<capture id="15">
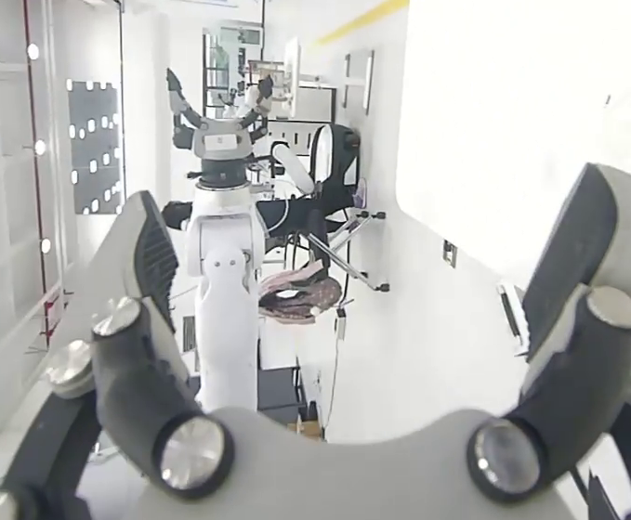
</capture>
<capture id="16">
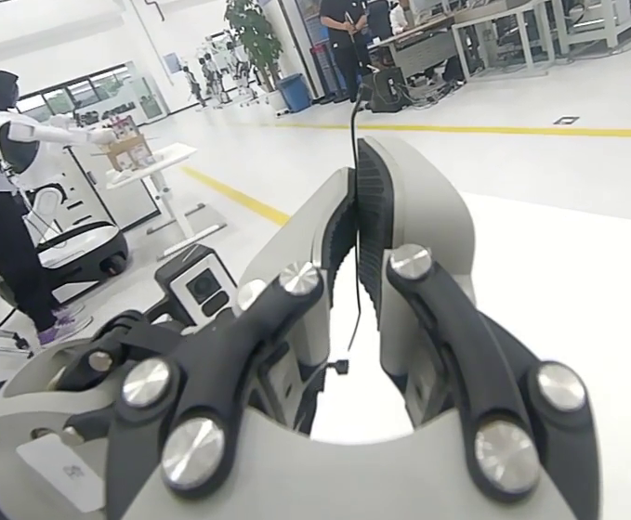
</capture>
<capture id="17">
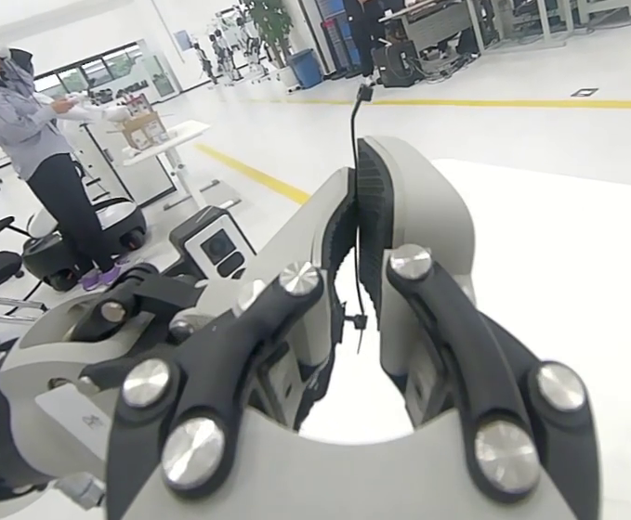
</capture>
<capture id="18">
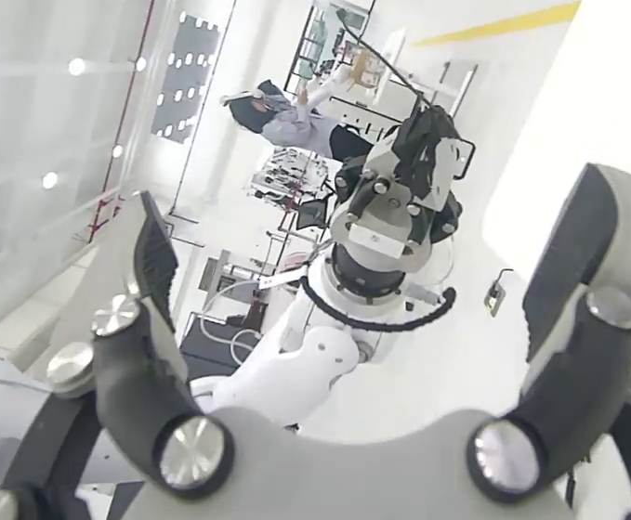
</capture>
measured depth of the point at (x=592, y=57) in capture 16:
3.06 meters.
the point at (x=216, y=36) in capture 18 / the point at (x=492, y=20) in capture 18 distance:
5.53 meters.
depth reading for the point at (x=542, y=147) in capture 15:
0.40 meters.
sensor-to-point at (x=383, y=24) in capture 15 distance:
2.55 meters.
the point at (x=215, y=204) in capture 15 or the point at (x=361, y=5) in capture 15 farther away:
The point at (x=361, y=5) in capture 15.
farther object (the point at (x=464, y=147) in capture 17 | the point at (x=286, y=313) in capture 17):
The point at (x=464, y=147) in capture 17.
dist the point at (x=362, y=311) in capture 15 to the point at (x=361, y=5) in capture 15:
2.42 meters.
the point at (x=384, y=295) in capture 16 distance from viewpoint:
0.09 meters.
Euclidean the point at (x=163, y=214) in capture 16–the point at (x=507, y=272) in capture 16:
3.59 meters.
